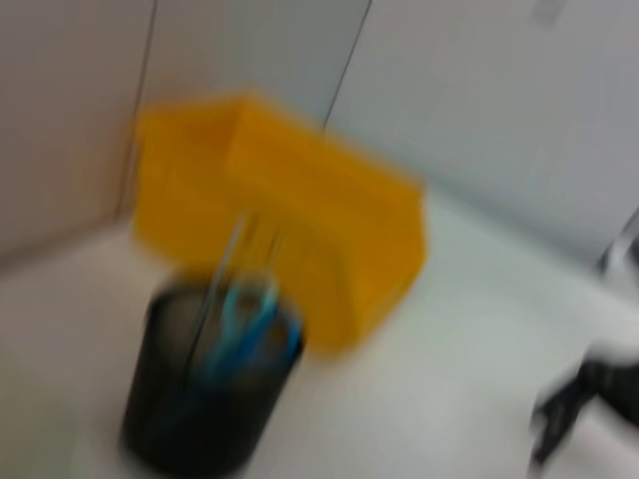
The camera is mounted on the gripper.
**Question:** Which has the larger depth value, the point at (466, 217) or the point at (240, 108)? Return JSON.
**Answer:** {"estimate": "point at (466, 217)"}

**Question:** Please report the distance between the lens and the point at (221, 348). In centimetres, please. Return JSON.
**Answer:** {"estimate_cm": 28.6}

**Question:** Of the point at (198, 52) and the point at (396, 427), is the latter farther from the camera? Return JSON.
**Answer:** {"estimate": false}

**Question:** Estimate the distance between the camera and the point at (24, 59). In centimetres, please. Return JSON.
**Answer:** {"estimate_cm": 34.7}

